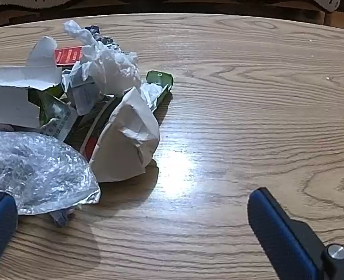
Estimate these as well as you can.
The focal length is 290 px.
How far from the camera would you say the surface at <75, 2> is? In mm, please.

Roughly 954 mm.

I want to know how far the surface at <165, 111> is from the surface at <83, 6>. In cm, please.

~87.8 cm

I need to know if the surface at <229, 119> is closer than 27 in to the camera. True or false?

true

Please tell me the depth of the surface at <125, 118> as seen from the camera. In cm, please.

Around 22.0 cm.

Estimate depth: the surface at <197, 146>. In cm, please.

It's about 28.2 cm away.

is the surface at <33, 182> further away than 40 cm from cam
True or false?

false

